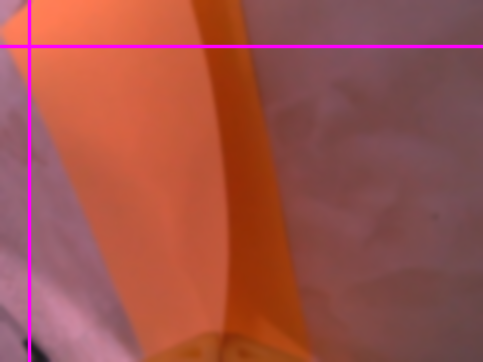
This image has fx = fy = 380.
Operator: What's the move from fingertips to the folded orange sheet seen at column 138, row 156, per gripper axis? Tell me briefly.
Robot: 0.9 inches left, 1.5 inches up and 1.4 inches forward, gripper frame.
